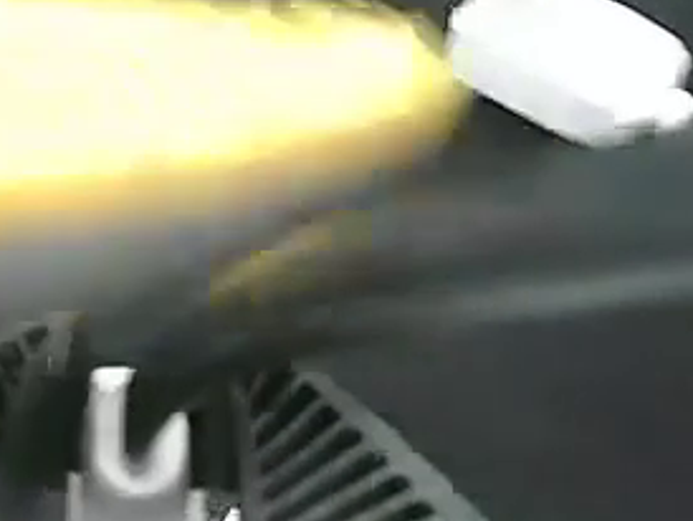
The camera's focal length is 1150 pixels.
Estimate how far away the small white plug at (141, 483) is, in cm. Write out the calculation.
Real span ≈ 1.3 cm
Endpoints: (67, 483), (193, 483)
Apparent span = 193 - 67 = 126 px
Distance = focal length × real span / apparent span = 1150 × 1.3 / 126 = 11.9 cm
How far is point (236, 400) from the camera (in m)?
0.109
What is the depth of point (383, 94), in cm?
9.4
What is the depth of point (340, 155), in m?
0.091
